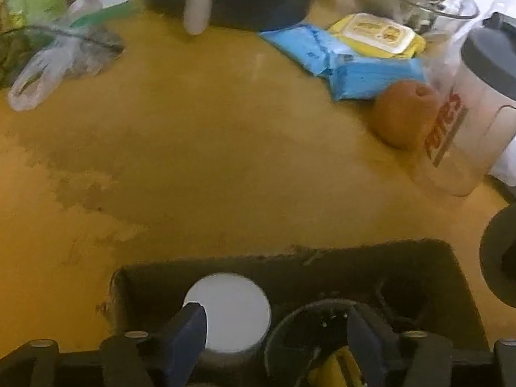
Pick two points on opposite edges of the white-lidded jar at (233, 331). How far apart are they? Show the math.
Actual span ≈ 5.8 cm
Endpoints: (219, 273), (242, 364)
Span in pixels = sqrt((242 - 219)^2 + (364 - 273)^2) = 94 px
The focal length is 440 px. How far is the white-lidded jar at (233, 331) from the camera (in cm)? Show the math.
Distance = focal length * actual span / span in pixels = 440 * 5.8 / 94 = 27.1 cm
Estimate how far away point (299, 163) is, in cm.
43.5
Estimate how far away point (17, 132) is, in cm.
39.7
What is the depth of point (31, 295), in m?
0.300
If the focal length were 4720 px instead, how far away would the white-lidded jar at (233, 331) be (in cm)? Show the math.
Distance = focal length * actual span / span in pixels = 4720 * 5.8 / 94 = 291.2 cm
